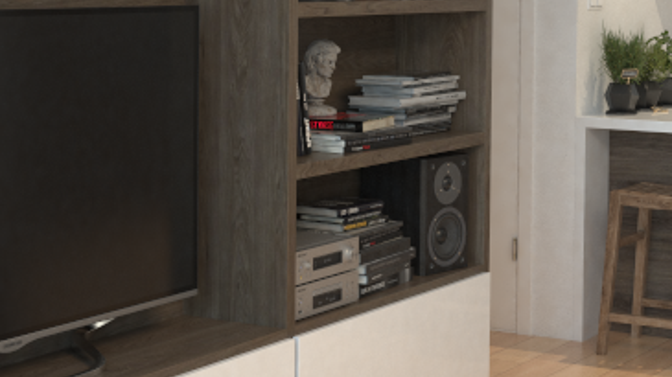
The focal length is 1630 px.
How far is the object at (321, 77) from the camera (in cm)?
442.3
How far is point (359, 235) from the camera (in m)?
4.453
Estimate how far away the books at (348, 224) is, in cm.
447.4
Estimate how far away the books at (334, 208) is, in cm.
448.2
